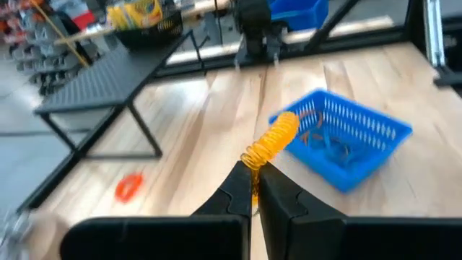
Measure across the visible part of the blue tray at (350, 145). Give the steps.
Actual span ≈ 15.5 cm
Opposite edges: (298, 99), (382, 164)
Span in the image = √((382 - 298)² + (164 - 99)²) = 106 px
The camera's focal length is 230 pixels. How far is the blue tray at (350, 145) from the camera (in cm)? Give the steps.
Depth = focal length × actual span / span in the image = 230 × 15.5 / 106 = 33.6 cm
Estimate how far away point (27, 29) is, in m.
2.28
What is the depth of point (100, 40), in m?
2.80
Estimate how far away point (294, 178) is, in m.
0.34
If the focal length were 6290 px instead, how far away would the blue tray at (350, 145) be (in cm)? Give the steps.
Depth = focal length × actual span / span in the image = 6290 × 15.5 / 106 = 919.8 cm
